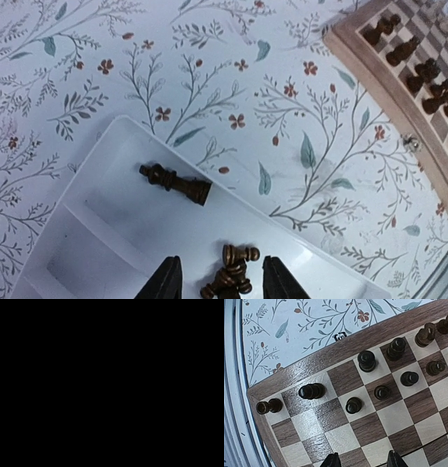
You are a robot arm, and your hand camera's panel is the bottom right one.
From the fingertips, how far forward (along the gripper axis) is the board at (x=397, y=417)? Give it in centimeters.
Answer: Close to 7.0 centimeters.
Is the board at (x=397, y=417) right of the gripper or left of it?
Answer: My answer: right.
